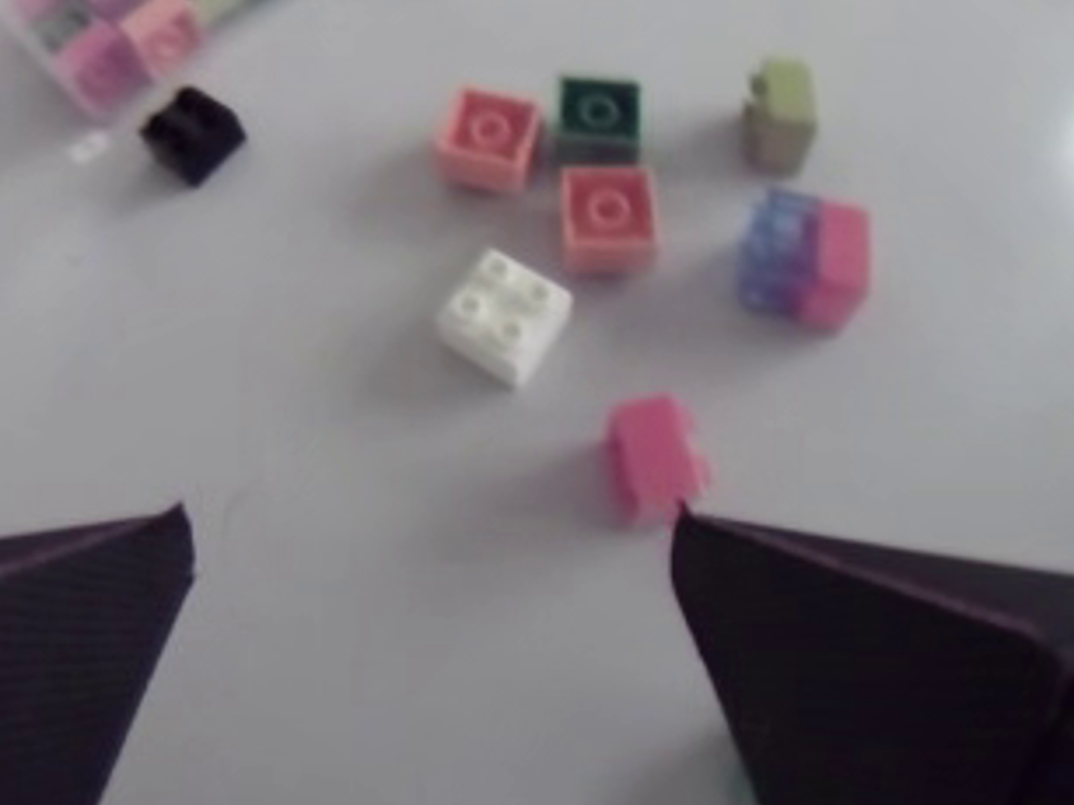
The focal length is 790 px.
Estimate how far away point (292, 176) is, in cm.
31.1
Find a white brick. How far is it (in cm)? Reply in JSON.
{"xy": [505, 309], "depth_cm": 25.2}
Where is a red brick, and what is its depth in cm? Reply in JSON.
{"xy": [655, 449], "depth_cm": 21.5}
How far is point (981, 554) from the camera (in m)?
0.213
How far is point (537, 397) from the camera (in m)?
0.259
